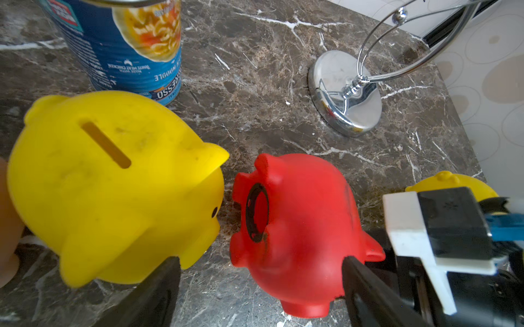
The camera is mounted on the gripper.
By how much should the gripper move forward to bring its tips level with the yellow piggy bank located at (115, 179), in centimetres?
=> Looks like 1.1 cm.
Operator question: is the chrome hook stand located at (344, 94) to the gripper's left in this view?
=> no
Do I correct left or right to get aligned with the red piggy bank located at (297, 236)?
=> Right, that's it.
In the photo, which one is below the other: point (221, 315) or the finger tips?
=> In the photo, point (221, 315) is below the finger tips.
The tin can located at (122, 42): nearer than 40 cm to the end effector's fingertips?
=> yes
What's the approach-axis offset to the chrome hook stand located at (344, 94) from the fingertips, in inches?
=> That'd be 9.6 in.
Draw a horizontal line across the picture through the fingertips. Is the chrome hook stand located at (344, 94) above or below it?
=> In the picture, the chrome hook stand located at (344, 94) is above the fingertips.
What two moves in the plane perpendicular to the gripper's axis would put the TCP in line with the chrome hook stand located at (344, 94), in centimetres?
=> The alignment correction needed for the chrome hook stand located at (344, 94) in gripper coordinates is 13.5 cm right and 4.8 cm up.
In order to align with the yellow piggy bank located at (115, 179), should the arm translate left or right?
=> My answer: left.
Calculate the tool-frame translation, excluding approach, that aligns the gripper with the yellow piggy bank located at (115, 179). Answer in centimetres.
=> Move the gripper 6.7 cm left and 4.3 cm up.
